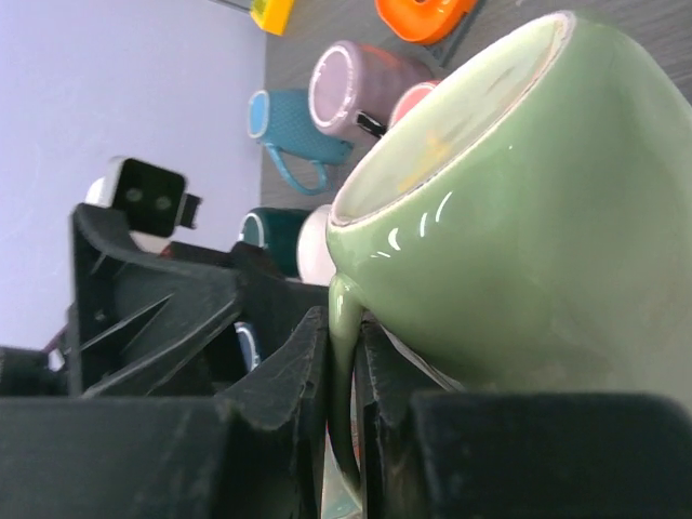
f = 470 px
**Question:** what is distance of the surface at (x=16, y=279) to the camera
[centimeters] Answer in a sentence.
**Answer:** The surface at (x=16, y=279) sits 63.5cm from the camera.

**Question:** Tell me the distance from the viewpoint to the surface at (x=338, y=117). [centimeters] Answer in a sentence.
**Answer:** The distance from the camera to the surface at (x=338, y=117) is 40.8cm.

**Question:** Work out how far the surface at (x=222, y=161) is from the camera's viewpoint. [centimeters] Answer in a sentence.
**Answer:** Seen from the camera, the surface at (x=222, y=161) lies at a depth of 79.1cm.

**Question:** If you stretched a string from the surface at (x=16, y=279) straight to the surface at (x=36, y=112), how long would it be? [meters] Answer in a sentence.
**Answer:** The segment joining the surface at (x=16, y=279) and the surface at (x=36, y=112) has a length of 0.228m.

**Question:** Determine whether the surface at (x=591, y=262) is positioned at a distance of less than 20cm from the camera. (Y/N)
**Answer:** Y

